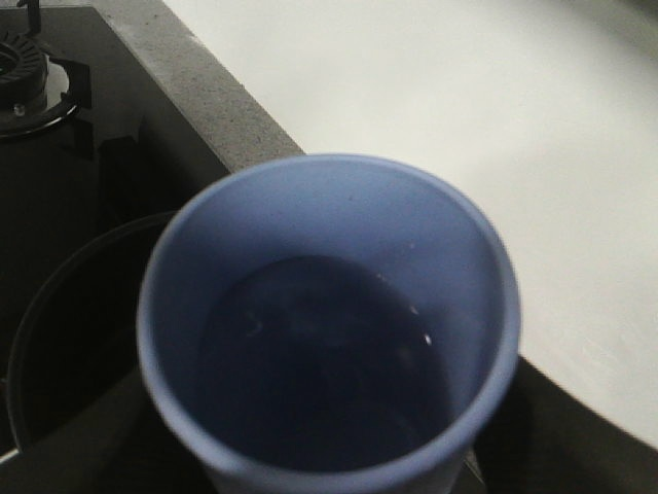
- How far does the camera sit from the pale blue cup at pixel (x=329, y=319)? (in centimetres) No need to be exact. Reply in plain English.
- It's 14 centimetres away.
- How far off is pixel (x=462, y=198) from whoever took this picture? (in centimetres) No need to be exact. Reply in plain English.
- I'd say 11 centimetres.
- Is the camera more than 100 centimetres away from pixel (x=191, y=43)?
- no
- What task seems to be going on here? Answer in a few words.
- Possibly moving or pouring a cup
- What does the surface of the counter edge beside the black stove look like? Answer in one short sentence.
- It is grey with a fine speckled texture.
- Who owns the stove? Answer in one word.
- Unknown
